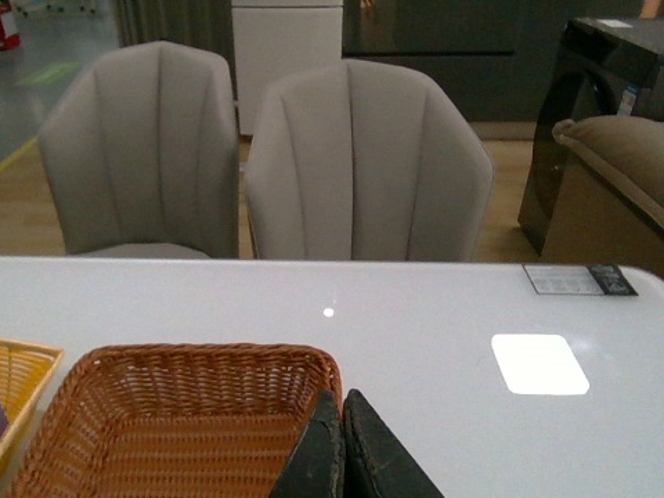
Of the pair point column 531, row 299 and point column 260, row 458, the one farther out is point column 531, row 299.
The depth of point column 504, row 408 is 22.6 inches.
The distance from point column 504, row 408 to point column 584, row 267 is 13.3 inches.
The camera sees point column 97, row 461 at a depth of 17.6 inches.
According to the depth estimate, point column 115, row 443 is 18.5 inches from the camera.
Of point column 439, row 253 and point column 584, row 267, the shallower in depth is point column 584, row 267.
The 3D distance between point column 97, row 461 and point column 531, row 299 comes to 22.4 inches.
